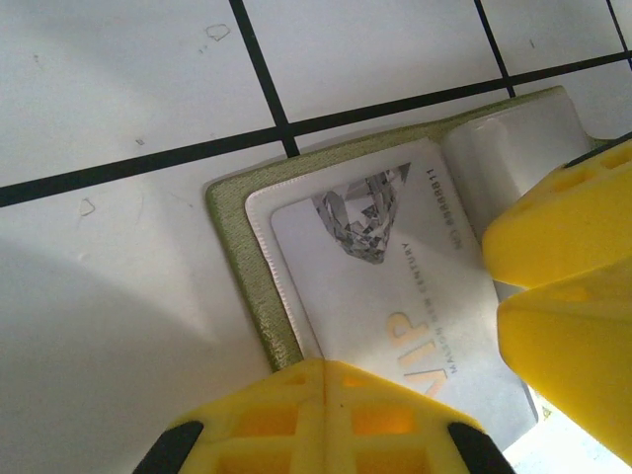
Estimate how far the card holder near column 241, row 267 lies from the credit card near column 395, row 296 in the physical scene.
I'd say 0.041 metres.

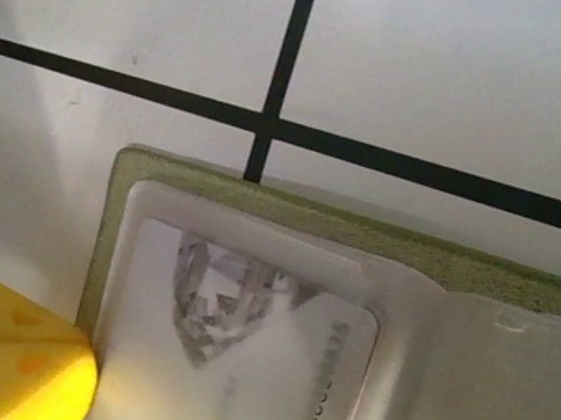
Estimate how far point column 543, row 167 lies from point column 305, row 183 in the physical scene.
I'd say 0.040 metres.

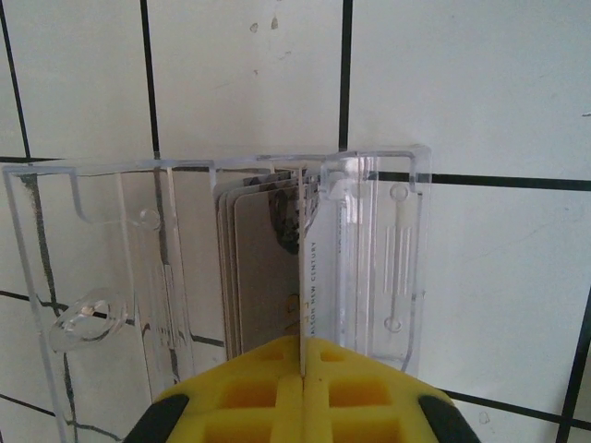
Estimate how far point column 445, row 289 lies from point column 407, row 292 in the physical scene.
I'd say 0.016 metres.

